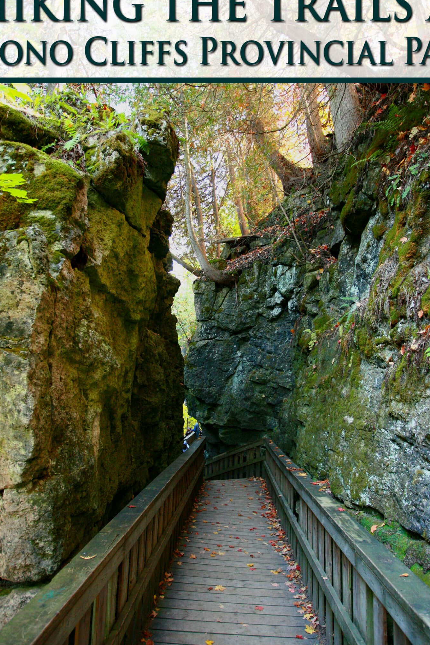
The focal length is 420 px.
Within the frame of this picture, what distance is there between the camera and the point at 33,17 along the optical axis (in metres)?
3.48

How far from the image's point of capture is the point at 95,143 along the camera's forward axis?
15.9 feet

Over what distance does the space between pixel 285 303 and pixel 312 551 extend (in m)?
8.43

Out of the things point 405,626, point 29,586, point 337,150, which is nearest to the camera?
point 405,626

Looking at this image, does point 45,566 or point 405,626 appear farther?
point 45,566

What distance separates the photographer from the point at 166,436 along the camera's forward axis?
7.28m

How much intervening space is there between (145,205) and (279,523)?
554cm

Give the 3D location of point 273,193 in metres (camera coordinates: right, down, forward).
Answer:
(1.87, -4.05, 13.25)

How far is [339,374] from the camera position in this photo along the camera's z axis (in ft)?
19.6

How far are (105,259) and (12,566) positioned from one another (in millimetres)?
2787

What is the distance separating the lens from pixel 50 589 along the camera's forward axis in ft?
7.35

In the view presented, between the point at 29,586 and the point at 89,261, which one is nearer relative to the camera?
the point at 29,586

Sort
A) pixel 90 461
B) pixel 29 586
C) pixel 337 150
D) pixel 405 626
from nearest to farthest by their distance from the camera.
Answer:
pixel 405 626 → pixel 29 586 → pixel 90 461 → pixel 337 150

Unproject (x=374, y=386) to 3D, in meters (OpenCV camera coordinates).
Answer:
(1.80, 0.72, 4.64)

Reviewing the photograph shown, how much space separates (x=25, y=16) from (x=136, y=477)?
16.1 feet

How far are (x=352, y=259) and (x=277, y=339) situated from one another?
5177 mm

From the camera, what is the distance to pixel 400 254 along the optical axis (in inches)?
181

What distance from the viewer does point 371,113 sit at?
7.23 meters

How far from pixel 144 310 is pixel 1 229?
7.64 ft

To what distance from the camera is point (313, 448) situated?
639cm

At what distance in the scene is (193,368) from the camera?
13.8 m

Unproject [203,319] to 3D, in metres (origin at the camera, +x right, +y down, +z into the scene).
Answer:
(-0.36, -0.07, 14.17)

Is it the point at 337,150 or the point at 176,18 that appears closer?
the point at 176,18
